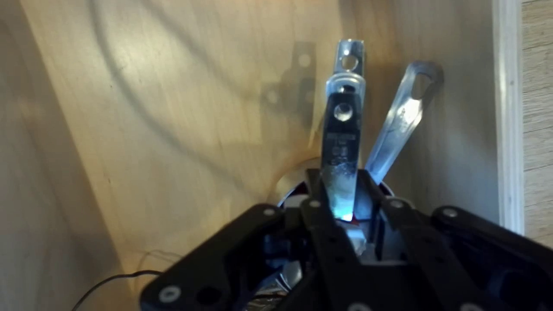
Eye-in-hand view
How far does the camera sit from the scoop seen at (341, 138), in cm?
Approximately 15.1 centimetres.

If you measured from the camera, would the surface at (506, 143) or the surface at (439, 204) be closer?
The surface at (506, 143) is nearer.

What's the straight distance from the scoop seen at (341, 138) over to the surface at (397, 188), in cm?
Somewhere around 11.6 centimetres.

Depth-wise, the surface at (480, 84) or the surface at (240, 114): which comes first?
The surface at (480, 84) is the nearer one.

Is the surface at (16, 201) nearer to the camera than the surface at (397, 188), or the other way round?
Looks like the surface at (16, 201).

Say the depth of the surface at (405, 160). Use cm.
The depth is 23.3 centimetres.

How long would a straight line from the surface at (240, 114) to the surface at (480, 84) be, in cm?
My estimate is 14.1 centimetres.

